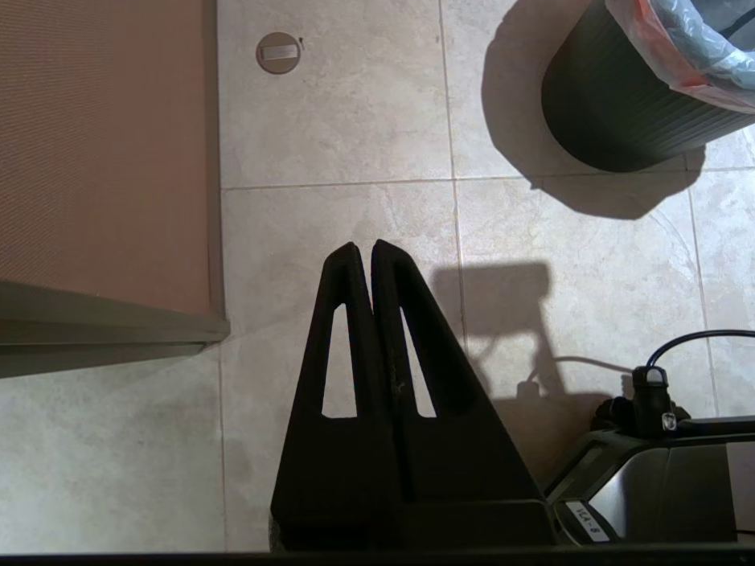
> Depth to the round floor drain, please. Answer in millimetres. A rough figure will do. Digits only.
708
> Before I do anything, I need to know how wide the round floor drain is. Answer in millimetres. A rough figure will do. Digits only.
59
